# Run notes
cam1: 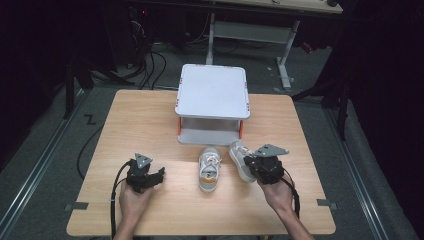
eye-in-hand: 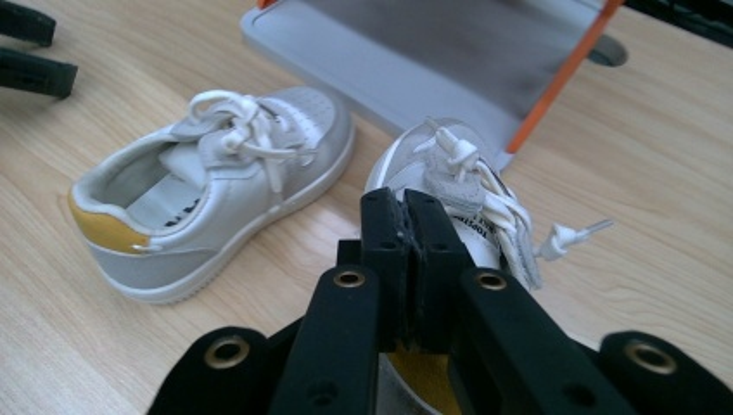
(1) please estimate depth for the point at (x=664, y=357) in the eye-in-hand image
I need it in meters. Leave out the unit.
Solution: 0.057
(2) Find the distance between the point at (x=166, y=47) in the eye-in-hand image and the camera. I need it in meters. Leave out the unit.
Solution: 0.299
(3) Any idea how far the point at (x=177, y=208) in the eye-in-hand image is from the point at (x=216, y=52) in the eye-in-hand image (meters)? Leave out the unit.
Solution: 0.167
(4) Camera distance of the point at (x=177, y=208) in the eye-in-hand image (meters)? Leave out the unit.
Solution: 0.192
